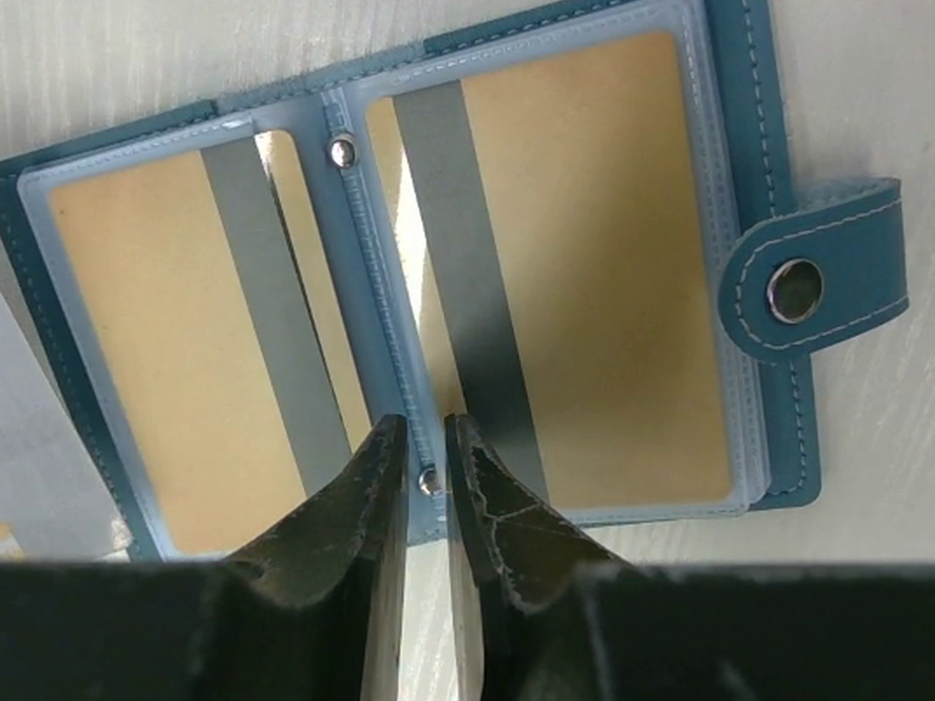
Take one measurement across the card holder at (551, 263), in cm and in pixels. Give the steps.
Real size ≈ 17.1 cm
Opposite edges: (77, 423), (898, 191)
Size in the image = √((898 - 77)² + (423 - 191)²) = 853 px
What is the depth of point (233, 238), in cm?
14.9
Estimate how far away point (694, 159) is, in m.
0.13
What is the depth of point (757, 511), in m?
0.15
